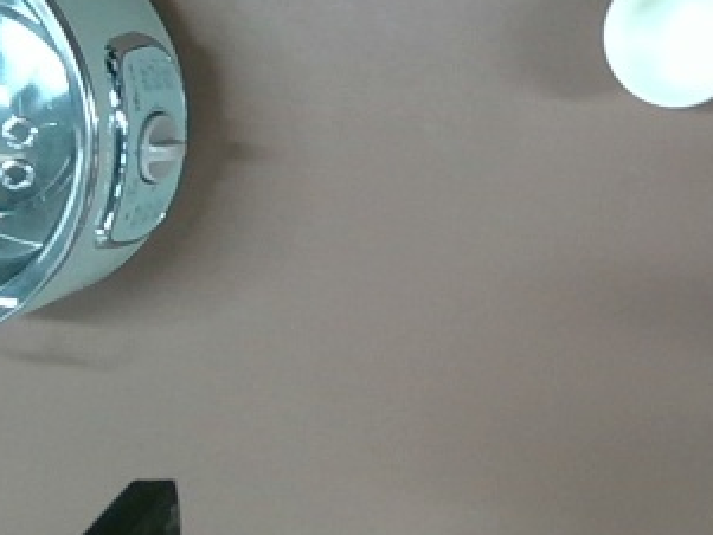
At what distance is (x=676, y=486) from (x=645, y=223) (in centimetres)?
18.4

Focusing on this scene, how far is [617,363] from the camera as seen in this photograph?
60.0 centimetres

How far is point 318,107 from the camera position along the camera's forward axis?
600 millimetres

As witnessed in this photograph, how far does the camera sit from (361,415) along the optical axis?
2.118 feet

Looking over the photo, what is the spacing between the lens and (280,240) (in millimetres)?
628

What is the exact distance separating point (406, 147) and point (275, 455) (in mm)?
235

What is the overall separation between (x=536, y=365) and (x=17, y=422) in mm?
367

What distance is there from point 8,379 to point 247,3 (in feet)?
1.033

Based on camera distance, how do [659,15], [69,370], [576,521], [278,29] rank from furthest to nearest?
[69,370] → [576,521] → [278,29] → [659,15]

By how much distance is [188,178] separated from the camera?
63.0 centimetres

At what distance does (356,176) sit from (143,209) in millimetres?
135

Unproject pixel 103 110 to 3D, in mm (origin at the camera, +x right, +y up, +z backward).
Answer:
(-130, 83, -499)

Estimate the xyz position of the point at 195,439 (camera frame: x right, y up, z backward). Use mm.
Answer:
(-109, -118, -675)

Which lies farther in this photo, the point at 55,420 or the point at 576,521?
the point at 55,420

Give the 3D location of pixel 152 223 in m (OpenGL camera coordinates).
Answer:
(-0.119, 0.027, -0.574)

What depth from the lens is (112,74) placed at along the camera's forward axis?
20.03 inches

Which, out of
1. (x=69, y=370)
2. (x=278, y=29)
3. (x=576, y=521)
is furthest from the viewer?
(x=69, y=370)

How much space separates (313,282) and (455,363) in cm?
10.9

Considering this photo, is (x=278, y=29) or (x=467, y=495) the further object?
(x=467, y=495)

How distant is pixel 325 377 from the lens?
64.4 cm

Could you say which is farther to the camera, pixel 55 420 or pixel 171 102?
pixel 55 420

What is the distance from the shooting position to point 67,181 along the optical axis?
1.863 ft

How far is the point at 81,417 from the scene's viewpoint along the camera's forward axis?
68.9cm
